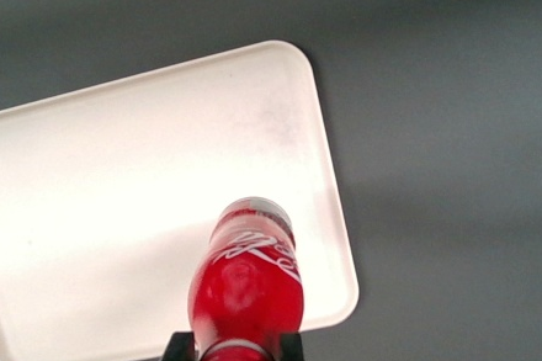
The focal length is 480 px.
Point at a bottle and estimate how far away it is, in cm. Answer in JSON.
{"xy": [246, 288], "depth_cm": 18.2}
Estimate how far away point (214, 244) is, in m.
0.22
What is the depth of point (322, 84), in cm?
42.0
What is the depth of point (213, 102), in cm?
42.8
